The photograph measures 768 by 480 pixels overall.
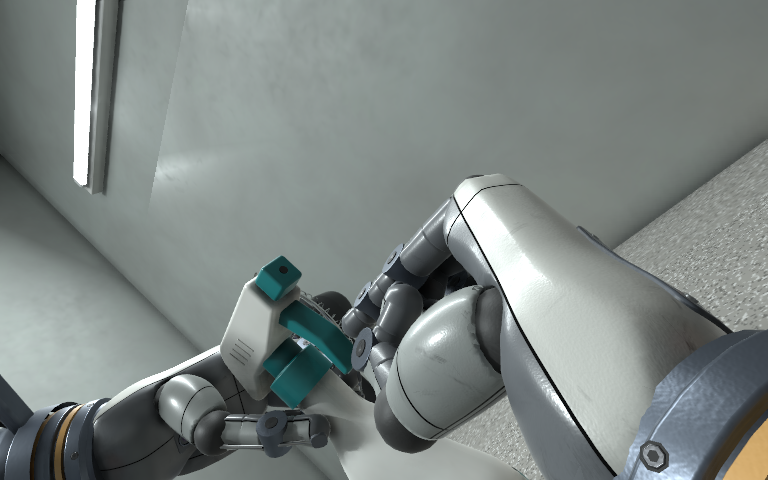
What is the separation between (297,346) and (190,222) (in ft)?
3.22

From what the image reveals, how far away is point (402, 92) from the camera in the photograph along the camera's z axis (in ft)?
2.15

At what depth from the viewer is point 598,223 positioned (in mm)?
597

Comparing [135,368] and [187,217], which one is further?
[135,368]

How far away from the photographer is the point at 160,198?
110.1 centimetres

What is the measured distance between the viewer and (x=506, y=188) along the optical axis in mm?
124

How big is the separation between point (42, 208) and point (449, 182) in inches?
59.59

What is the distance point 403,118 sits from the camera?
0.67 metres

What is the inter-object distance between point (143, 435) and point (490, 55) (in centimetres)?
58.9

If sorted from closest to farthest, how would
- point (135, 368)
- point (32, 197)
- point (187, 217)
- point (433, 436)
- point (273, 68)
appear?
1. point (433, 436)
2. point (273, 68)
3. point (187, 217)
4. point (135, 368)
5. point (32, 197)

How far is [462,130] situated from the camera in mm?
635

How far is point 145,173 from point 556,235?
1.22 m

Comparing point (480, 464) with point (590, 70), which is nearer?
point (480, 464)

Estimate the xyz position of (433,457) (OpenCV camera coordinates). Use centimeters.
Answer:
(2.5, 11.0, 20.1)

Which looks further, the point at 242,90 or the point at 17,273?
the point at 17,273

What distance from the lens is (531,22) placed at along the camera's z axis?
1.745 ft

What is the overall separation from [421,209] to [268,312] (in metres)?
0.55

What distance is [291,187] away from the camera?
0.86 m

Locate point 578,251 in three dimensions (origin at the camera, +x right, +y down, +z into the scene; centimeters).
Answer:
(4.5, 0.3, 9.2)

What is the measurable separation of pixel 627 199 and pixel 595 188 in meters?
0.04

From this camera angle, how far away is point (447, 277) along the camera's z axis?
18.3 centimetres

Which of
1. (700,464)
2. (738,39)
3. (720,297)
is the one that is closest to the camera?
(700,464)

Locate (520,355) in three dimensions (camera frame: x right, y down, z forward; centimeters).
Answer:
(2.8, 2.4, 8.1)
